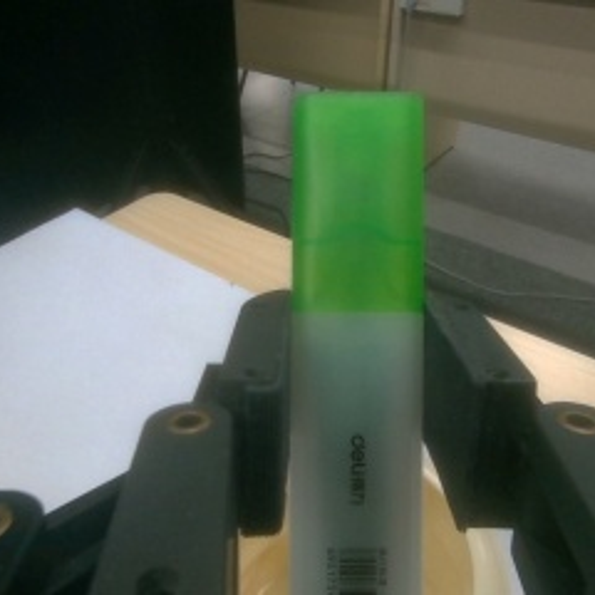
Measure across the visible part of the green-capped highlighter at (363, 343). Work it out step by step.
True size ≈ 1.9 cm
Edge pixels: (294, 342), (420, 344)
Apparent size = √((420 − 294)² + (344 − 342)²) = 126 px
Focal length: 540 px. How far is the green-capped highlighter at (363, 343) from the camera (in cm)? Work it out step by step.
Depth = focal length × true size ÷ apparent size = 540 × 1.9 ÷ 126 = 8.1 cm
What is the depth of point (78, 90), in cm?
104.6
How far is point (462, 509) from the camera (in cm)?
7.5
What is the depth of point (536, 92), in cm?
138.7
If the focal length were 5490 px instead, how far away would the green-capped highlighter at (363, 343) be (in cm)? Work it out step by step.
Depth = focal length × true size ÷ apparent size = 5490 × 1.9 ÷ 126 = 82.8 cm
